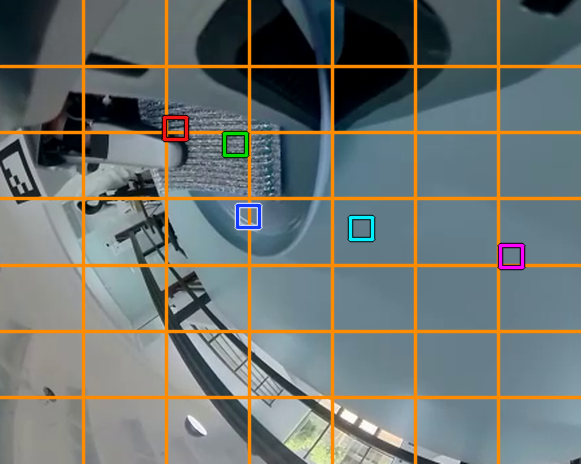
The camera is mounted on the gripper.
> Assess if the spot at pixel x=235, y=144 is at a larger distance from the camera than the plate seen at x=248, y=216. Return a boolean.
false
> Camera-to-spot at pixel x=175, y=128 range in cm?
approx. 15.7 cm
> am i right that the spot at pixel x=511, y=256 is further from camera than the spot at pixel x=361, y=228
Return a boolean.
false
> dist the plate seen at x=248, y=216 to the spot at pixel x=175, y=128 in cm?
approx. 10.8 cm
